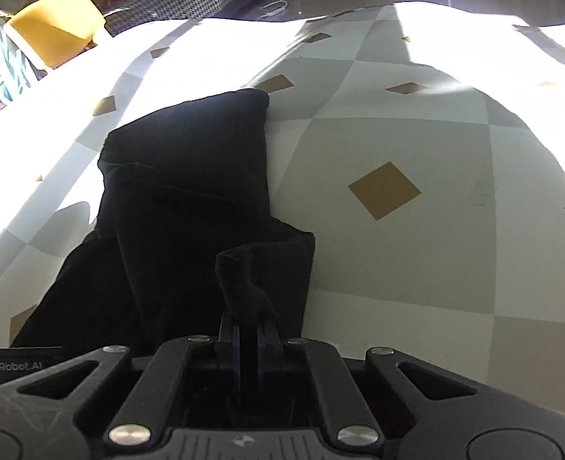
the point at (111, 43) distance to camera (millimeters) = 772
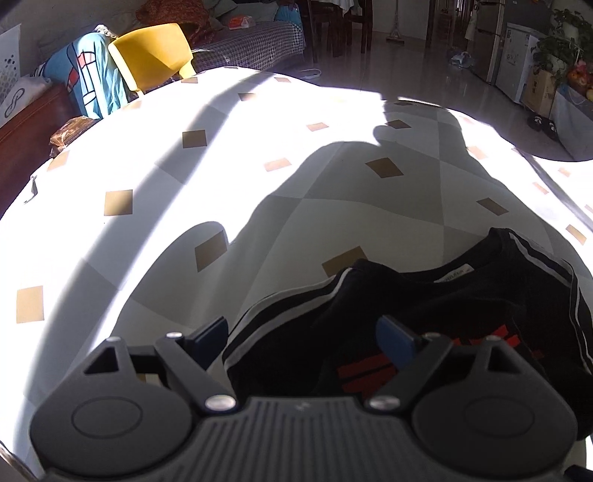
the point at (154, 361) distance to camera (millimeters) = 82
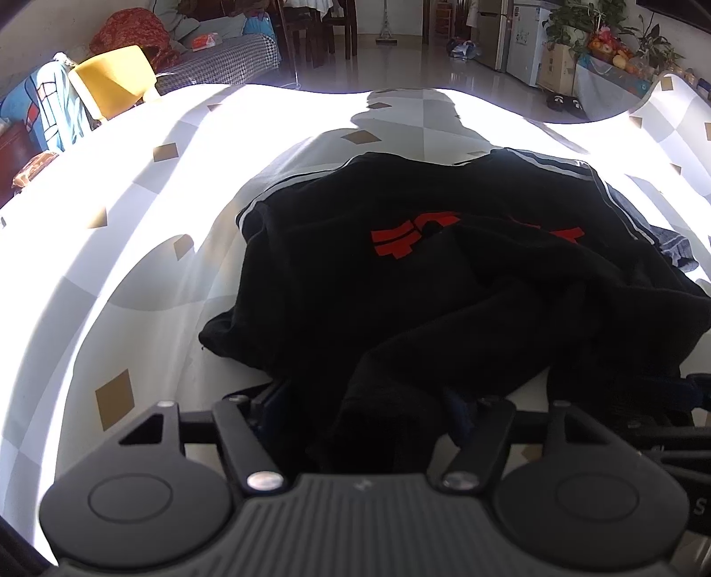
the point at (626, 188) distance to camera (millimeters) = 343
